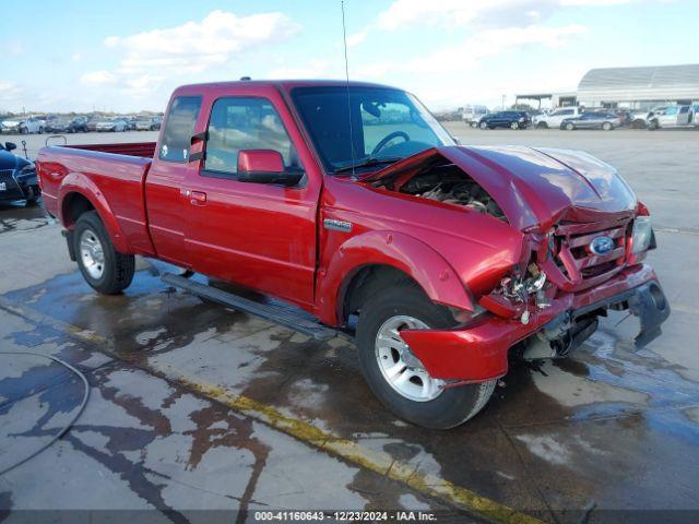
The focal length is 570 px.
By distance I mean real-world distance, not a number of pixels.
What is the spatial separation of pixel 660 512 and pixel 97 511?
261 cm

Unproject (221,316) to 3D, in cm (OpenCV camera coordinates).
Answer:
(-117, 49, 517)

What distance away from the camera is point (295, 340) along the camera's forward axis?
15.3 ft

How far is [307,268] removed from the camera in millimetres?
3734

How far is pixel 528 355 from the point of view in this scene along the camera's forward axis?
315cm

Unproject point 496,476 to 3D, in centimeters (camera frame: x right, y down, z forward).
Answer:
(75, 109, 289)

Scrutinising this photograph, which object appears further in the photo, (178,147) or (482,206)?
(178,147)

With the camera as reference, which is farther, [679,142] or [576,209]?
[679,142]

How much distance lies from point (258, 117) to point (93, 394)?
2192 mm

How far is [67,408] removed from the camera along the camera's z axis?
3.59 meters

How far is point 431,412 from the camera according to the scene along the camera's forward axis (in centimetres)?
321

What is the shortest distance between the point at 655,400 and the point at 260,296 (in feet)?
11.5

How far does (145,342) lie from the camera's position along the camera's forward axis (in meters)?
4.60

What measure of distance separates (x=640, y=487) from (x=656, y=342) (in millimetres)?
1996

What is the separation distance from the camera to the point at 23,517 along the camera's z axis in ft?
8.68

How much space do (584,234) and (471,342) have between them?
1031 mm

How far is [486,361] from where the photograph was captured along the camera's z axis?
2812mm

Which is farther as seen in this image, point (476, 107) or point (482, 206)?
point (476, 107)

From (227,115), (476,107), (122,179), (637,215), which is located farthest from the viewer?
(476,107)

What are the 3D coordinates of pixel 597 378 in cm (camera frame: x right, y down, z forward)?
(171, 80, 390)

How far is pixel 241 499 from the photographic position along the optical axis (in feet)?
9.02

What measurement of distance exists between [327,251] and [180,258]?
1.75 meters

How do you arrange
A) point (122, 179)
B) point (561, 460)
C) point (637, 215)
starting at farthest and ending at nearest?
point (122, 179) → point (637, 215) → point (561, 460)
